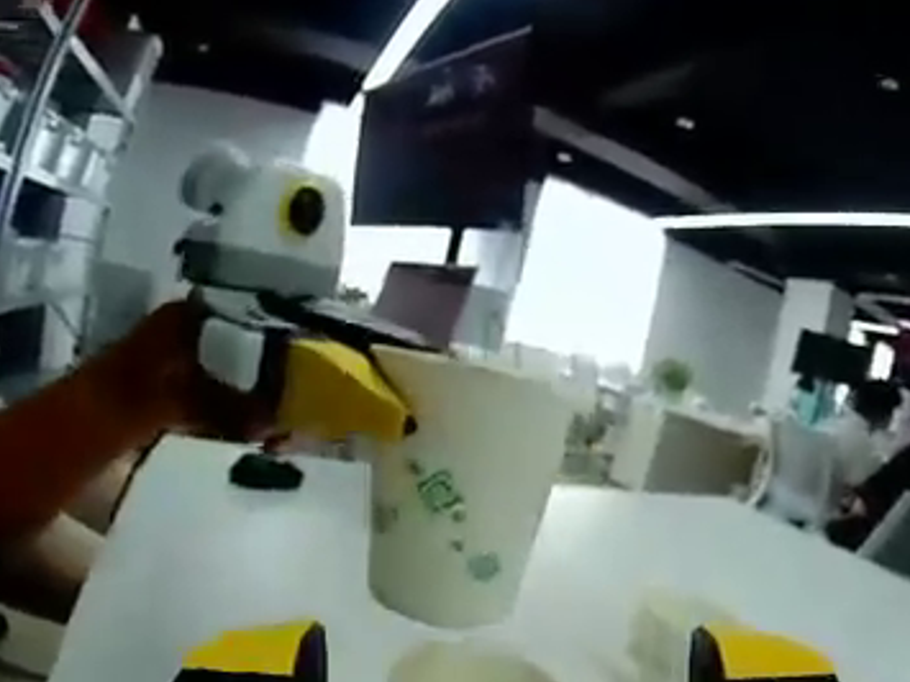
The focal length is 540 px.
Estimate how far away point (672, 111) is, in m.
3.590
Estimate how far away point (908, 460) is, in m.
1.577
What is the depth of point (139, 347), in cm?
25.5
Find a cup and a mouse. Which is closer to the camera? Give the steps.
Cup: pixel (460, 493), depth ≈ 16.0 cm
Mouse: pixel (255, 470), depth ≈ 61.7 cm
Comparison: 16.0 < 61.7
Closer: cup
